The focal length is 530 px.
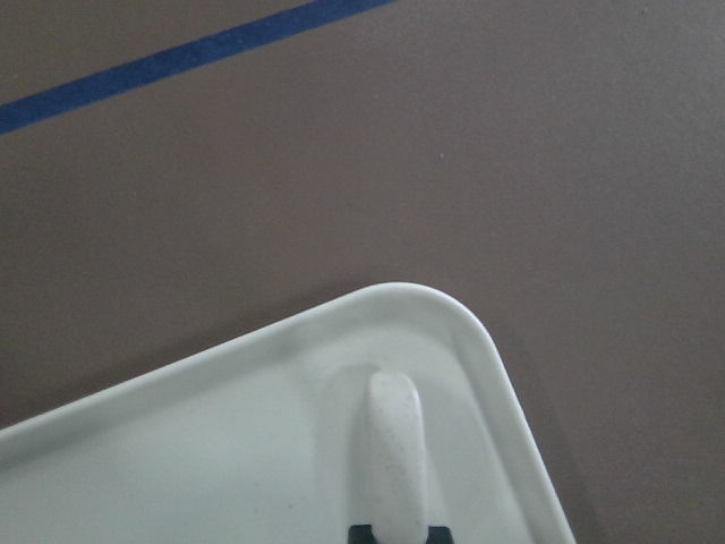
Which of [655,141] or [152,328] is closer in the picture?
[152,328]

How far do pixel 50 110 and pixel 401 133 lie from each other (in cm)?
12.2

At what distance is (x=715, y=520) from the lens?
0.180 meters

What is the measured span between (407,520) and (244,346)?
0.238 feet

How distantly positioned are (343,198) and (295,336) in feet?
0.166

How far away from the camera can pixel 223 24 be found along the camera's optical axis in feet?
0.621

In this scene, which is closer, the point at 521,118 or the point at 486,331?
the point at 486,331

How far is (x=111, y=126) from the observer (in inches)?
7.13

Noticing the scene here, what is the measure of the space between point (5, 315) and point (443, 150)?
0.157 meters

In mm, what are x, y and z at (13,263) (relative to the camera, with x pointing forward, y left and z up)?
(172, 115, 4)

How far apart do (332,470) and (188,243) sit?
89 millimetres

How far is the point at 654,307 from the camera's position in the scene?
188 mm

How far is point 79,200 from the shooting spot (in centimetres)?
17.7

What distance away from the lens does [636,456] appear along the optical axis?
180mm

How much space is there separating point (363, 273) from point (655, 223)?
4.29 inches

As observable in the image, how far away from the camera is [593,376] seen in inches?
7.20

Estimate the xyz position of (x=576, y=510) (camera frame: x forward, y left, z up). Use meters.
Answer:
(0.176, -0.071, -0.079)

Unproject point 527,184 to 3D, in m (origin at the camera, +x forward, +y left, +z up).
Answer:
(0.190, -0.059, 0.033)

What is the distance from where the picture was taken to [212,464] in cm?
16.7

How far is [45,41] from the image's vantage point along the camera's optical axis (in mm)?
183
